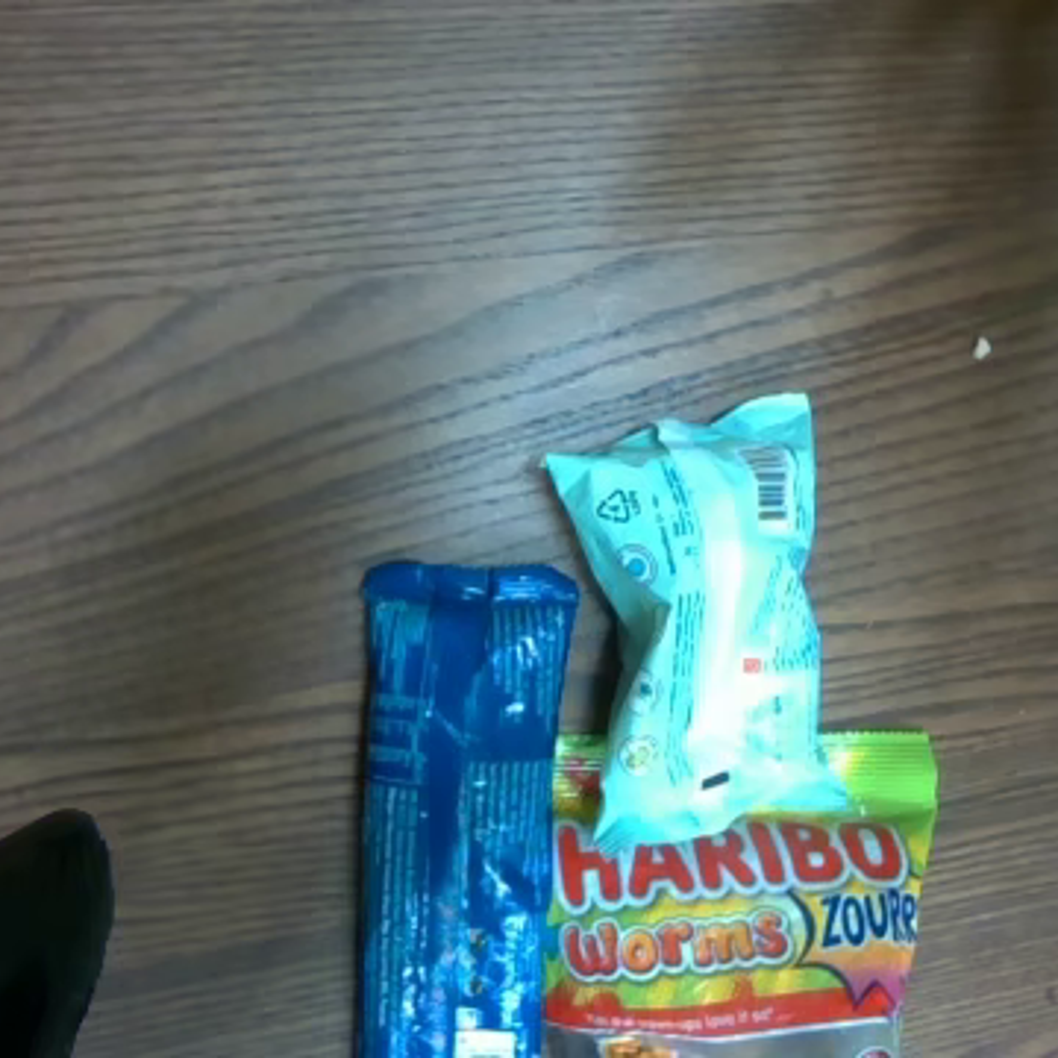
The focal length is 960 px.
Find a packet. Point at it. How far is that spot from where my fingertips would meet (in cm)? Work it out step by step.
Where the fingertips would meet: at (587, 868), depth: about 9.5 cm
Packet: at (471, 627), depth: about 27.3 cm
Forward = object depth - fingertip depth = 27.3 - 9.5 = 17.8 cm
Right of the fingertips: about -3.5 cm
Down from the fingertips: about -0.6 cm
Straight-line distance = sqrt(forward^2 + right^2 + down^2) = sqrt(17.8^2 + (-3.5)^2 + (-0.6)^2) = 18.2 cm
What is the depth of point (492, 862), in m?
0.269
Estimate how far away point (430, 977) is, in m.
0.271
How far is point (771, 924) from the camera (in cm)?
27.2
